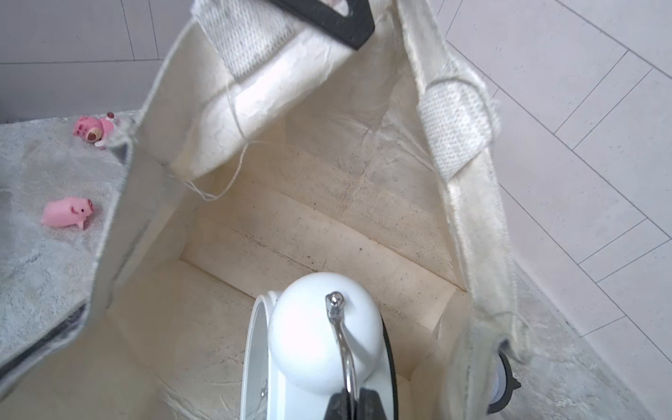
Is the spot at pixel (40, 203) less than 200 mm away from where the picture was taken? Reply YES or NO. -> NO
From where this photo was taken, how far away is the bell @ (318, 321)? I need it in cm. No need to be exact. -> ~13 cm
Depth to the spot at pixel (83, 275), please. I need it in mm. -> ~399 mm
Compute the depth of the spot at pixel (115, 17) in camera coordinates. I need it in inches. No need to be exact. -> ~22 in
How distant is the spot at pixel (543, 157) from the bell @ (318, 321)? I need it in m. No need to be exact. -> ~0.53 m
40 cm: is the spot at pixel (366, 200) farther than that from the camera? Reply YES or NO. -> NO
